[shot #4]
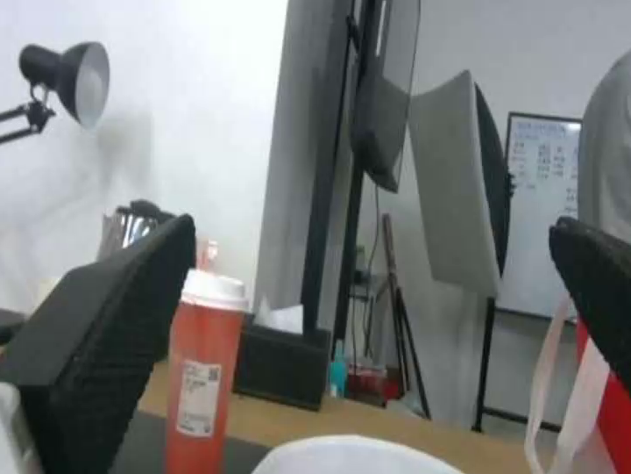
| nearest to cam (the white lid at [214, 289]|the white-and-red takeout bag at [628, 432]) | The white-and-red takeout bag. |
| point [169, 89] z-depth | 978 millimeters. |
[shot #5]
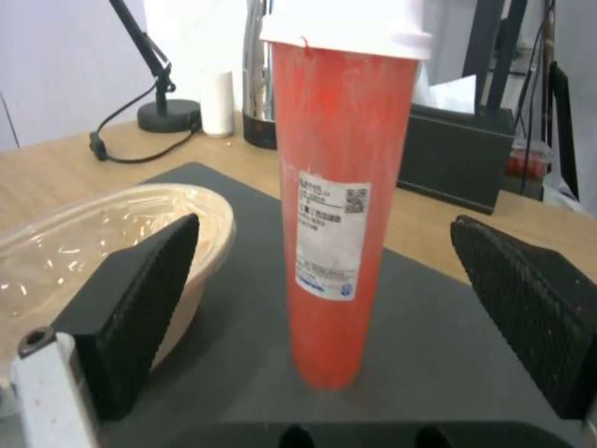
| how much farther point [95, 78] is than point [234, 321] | 675 millimeters. |
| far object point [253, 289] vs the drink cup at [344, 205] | Point [253, 289]. |
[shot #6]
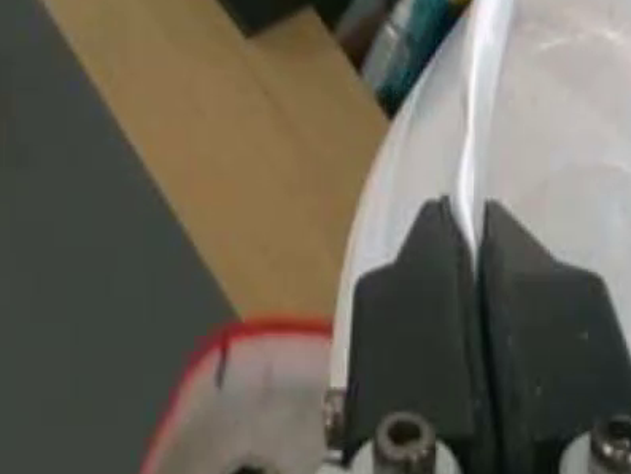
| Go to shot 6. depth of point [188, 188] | 649 millimeters. |
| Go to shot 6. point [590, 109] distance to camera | 210 millimeters. |
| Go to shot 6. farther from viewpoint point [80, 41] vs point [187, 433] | Point [80, 41]. |
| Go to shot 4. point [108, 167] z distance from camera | 1012 millimeters. |
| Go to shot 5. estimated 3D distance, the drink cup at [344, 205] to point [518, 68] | 1678 millimeters. |
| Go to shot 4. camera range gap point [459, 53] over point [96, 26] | 2171 millimeters. |
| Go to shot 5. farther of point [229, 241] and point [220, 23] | Point [220, 23]. |
